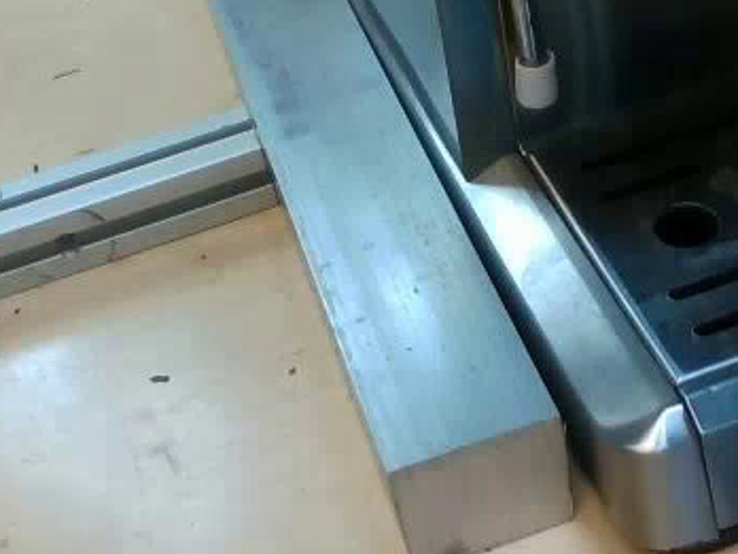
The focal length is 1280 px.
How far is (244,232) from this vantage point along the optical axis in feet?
1.66

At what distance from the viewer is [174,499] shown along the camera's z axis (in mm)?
418

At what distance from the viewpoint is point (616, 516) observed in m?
0.36

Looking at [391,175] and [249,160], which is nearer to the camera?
[391,175]

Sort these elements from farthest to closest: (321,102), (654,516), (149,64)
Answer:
(149,64), (321,102), (654,516)

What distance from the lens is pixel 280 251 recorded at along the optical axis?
495 millimetres

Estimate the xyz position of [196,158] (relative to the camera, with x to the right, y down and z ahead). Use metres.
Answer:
(-0.066, -0.045, 0.497)

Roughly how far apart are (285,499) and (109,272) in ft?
0.46

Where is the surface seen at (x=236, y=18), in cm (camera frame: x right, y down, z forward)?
(-5.2, -10.2, 52.0)

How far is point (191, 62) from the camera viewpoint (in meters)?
0.60

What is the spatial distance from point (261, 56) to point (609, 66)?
5.74 inches

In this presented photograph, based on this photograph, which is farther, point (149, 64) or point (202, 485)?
point (149, 64)

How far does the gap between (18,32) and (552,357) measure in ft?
1.25

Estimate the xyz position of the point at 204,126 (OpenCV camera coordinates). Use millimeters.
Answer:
(-64, -58, 510)

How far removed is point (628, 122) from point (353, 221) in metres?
0.10

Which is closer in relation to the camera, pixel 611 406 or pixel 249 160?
pixel 611 406

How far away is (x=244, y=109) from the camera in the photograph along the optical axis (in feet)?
1.67

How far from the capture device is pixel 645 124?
0.42 meters

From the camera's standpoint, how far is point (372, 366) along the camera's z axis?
1.226 ft

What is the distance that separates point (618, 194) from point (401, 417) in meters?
0.10

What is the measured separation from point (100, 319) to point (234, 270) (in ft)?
0.17

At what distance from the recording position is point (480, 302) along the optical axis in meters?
0.38

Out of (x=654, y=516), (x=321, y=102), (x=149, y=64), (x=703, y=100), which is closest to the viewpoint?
(x=654, y=516)
